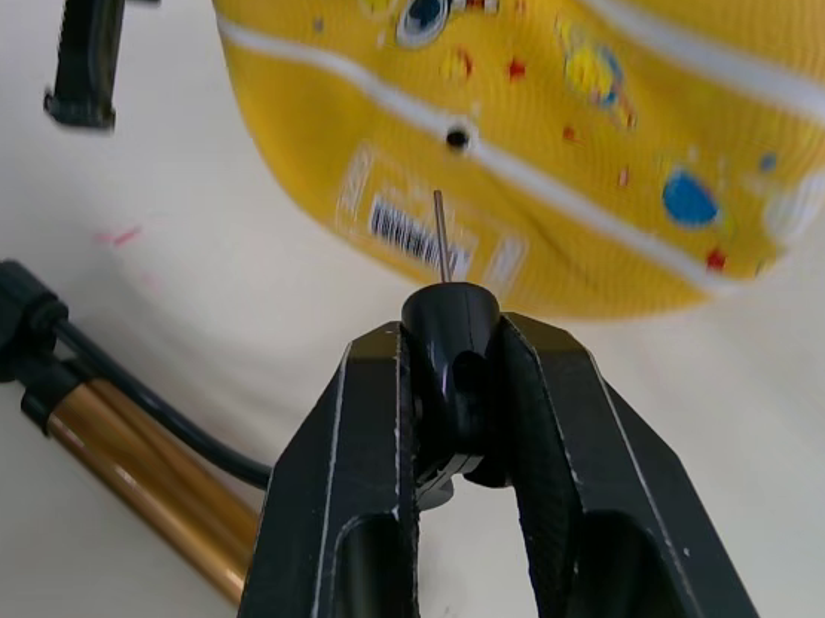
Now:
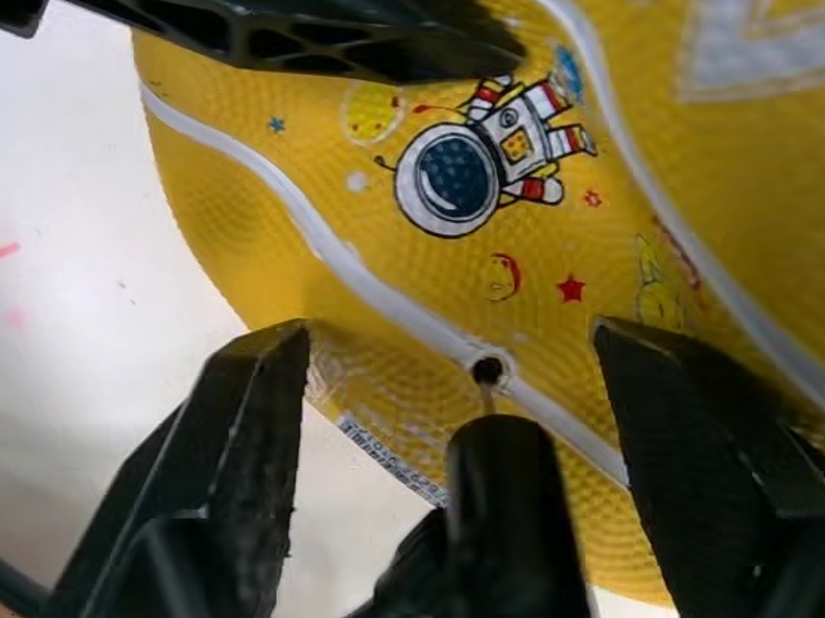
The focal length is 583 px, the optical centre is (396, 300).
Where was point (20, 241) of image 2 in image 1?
[143, 224]
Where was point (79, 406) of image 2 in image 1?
[203, 335]
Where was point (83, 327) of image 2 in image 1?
[197, 277]
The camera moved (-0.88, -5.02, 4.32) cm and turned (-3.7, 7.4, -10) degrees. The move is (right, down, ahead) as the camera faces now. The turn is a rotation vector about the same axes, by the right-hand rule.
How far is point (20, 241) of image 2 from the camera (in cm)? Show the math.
Same point in image 1: (143, 224)
Lens distortion: small
With the camera's turn undone = (143, 224) rotated by (3.7, -7.4, 10) degrees = (66, 126)
Disparity in y = 126 - 241 = -115 px
Pixels from centre = 126 - 300 = -174 px
Depth = (focal length × move down - pixels from centre × move ahead) / disparity = (583 × (-5.02) - (-174) × 4.32) / (-115) = (-2926.66 - (-751.68)) / (-115) = -2174.98 / (-115) = 18.9 cm
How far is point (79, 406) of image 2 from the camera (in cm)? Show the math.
Same point in image 1: (203, 335)
Lens distortion: small
With the camera's turn undone = (203, 335) rotated by (3.7, -7.4, 10) degrees = (116, 256)
Disparity in y = 256 - 406 = -150 px
Pixels from centre = 256 - 300 = -44 px
Depth = (focal length × move down - pixels from centre × move ahead) / disparity = (583 × (-5.02) - (-44) × 4.32) / (-150) = (-2926.66 - (-190.08)) / (-150) = -2736.58 / (-150) = 18.2 cm
